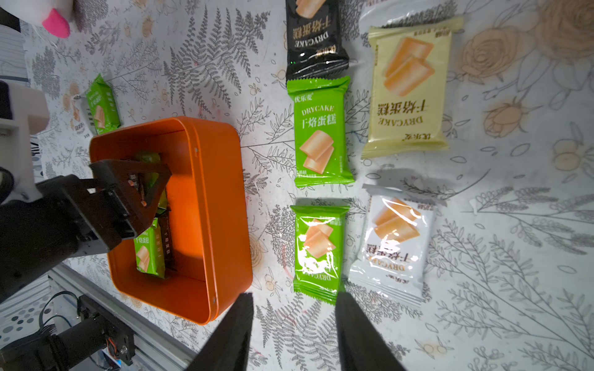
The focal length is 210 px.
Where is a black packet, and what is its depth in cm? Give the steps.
Location: (316, 54)
Edges: (287, 40), (341, 39)
Apparent size = √((341 − 287)² + (40 − 39)²) = 54 px
Actual size ≈ 4.3 cm
Depth = focal length × actual size / apparent size = 210 × 4.3 / 54 = 16.7 cm
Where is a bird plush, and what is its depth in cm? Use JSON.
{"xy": [58, 14], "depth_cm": 30.1}
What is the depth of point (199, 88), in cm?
23.6
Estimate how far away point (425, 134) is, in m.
0.135
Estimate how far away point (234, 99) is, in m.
0.216
